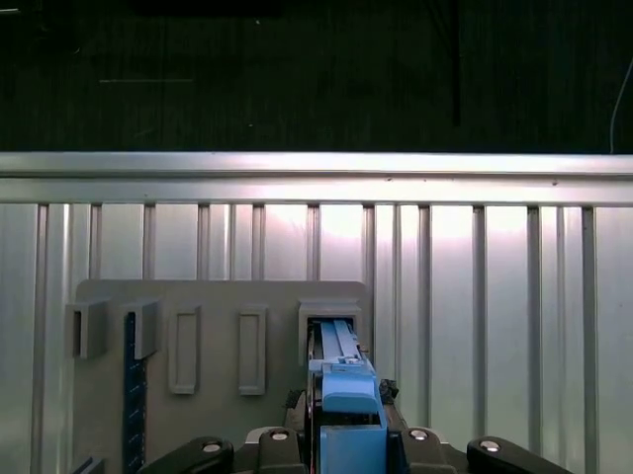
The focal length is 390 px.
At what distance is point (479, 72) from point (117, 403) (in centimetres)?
119.3

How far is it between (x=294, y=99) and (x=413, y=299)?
0.930 metres

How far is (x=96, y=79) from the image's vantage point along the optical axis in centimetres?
109.2

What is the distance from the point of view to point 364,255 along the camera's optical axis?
28.1 cm

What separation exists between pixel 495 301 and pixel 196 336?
21.1cm

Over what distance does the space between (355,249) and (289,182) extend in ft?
0.222

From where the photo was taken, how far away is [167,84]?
3.576ft

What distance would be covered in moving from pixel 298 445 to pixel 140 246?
21.6cm

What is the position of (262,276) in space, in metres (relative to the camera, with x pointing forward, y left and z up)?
(0.279, 0.037, -0.025)

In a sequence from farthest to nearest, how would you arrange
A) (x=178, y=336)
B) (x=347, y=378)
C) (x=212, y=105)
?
(x=212, y=105)
(x=178, y=336)
(x=347, y=378)

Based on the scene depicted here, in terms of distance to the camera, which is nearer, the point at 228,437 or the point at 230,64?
the point at 228,437

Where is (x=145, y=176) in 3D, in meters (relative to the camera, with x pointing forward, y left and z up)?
(0.283, 0.123, 0.048)

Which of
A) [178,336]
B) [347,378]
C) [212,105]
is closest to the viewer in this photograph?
[347,378]

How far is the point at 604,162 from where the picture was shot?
11.01 inches

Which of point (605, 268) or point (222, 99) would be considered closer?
point (605, 268)

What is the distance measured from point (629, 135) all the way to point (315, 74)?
91.6 centimetres

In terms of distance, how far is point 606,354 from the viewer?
27.8cm

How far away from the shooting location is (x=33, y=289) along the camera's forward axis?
11.03 inches

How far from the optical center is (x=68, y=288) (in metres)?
0.280

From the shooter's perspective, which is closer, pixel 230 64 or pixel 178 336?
pixel 178 336

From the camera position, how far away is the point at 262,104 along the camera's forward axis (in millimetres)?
1089

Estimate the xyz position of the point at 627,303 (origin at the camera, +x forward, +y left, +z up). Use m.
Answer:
(0.279, -0.225, -0.044)

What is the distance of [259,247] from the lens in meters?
0.281
